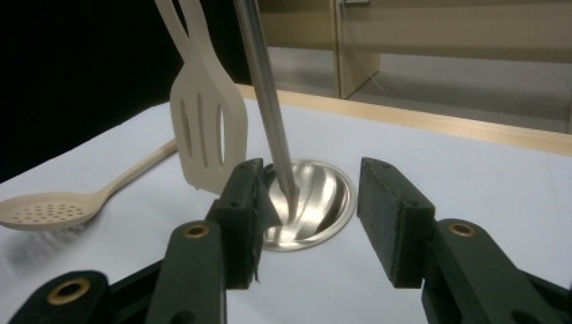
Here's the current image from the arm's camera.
The spoon at pixel (x=54, y=209) lies at roughly 361 millimetres from the camera.
The camera sees the point at (x=136, y=27) at a depth of 1006 millimetres.
The range from the camera to the point at (x=456, y=23) is 1336 millimetres.
Weighing the point at (x=54, y=93) against the point at (x=337, y=74) for camera distance, the nearer is the point at (x=54, y=93).
The estimated distance from the point at (x=54, y=93) to the spoon at pixel (x=54, y=209) is 688 millimetres.
The camera is separated from the point at (x=553, y=33) by 1175 millimetres.
The depth of the point at (x=189, y=191) is 386 millimetres.
The scene depth at the point at (x=462, y=130) is 423 millimetres.
